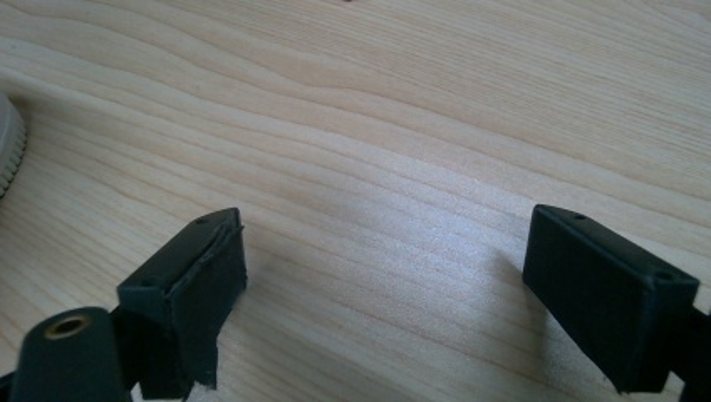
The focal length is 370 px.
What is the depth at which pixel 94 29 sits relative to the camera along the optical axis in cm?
15.7

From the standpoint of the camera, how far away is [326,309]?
101mm

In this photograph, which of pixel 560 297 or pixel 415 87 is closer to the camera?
pixel 560 297

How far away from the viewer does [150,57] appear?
0.15 m

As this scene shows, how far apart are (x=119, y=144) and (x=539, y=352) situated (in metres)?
0.15

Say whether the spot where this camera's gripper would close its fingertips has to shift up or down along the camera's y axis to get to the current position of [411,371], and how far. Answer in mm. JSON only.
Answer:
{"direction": "down", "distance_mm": 35}

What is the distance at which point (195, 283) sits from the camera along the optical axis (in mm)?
66

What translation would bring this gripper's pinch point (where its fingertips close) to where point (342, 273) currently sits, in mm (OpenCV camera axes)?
(-12, 13, -6)

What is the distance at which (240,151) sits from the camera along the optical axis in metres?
0.13

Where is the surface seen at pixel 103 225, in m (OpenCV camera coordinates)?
(-0.078, 0.007, 0.113)

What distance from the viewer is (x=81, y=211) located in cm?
11.5

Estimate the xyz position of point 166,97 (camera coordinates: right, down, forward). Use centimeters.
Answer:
(-7.1, -4.0, 13.8)

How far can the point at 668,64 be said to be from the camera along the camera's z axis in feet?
0.49

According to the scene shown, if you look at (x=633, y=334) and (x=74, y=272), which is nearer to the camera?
(x=633, y=334)

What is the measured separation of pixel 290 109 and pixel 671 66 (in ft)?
0.52

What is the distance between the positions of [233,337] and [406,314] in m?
0.05

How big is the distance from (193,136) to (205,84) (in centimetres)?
2.6

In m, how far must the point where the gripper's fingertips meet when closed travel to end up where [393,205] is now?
0.009

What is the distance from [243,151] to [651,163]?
14.3 centimetres

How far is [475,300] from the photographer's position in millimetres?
103

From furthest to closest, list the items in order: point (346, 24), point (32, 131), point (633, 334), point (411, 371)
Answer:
point (346, 24) > point (32, 131) > point (411, 371) > point (633, 334)

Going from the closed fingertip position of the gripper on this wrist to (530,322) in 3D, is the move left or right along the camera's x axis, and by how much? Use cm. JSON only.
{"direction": "right", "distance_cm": 4.0}

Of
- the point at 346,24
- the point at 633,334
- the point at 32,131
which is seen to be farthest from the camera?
the point at 346,24

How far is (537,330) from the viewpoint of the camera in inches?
3.89

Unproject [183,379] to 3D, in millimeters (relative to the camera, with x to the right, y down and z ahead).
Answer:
(-29, 31, 62)

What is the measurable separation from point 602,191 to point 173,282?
5.09 inches
